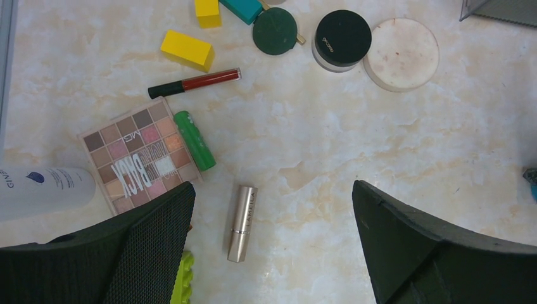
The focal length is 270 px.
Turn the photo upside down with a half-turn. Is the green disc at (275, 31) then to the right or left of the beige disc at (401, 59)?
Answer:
right
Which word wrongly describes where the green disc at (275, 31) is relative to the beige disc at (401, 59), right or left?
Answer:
right
